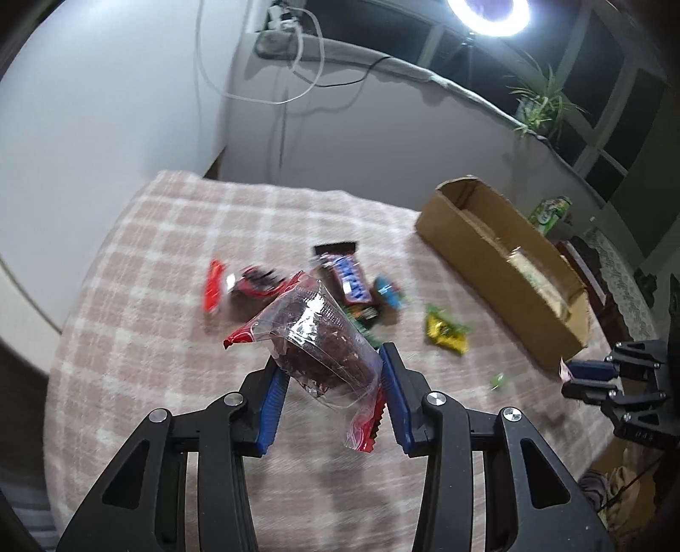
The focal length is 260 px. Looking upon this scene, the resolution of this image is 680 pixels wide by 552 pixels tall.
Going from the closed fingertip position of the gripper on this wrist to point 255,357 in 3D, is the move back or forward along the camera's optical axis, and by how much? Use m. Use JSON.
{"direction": "forward", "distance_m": 0.037}

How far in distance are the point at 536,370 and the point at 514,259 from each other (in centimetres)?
14.0

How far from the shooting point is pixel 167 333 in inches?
6.17

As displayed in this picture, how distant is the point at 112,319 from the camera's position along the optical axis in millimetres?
145

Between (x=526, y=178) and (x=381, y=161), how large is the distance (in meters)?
0.547

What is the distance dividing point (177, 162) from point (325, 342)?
0.413m

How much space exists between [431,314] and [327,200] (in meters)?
0.172

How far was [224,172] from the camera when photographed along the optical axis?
26.02 inches

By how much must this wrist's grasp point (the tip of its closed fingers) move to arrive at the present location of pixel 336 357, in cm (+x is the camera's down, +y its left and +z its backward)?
(-0.8, -0.1, 4.0)

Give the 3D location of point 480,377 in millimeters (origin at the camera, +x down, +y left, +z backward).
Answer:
(87, -134, -202)

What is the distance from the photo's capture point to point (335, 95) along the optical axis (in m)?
0.517

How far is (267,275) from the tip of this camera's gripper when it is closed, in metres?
0.080

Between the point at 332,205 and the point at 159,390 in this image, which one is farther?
the point at 332,205

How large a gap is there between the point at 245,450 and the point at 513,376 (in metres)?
0.262

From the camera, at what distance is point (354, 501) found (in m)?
0.120

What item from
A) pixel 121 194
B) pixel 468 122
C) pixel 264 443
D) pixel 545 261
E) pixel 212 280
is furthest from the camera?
pixel 468 122

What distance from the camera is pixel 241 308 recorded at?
18.6 centimetres

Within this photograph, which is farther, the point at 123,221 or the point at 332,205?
the point at 332,205

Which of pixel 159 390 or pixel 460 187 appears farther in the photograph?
pixel 460 187

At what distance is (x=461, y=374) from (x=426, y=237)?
164 millimetres

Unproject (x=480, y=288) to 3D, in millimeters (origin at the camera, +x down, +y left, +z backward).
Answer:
(6, -164, -262)

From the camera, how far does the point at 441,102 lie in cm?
52.1

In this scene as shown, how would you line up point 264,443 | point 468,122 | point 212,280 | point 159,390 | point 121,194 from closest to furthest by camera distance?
point 264,443 < point 159,390 < point 212,280 < point 121,194 < point 468,122

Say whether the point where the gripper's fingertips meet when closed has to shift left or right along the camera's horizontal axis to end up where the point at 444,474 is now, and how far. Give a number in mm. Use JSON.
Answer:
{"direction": "right", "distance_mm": 26}

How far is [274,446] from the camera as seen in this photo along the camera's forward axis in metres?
0.133

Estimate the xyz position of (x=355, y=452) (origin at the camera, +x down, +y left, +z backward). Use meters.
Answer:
(0.110, -0.013, -0.142)

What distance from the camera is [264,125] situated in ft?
1.863
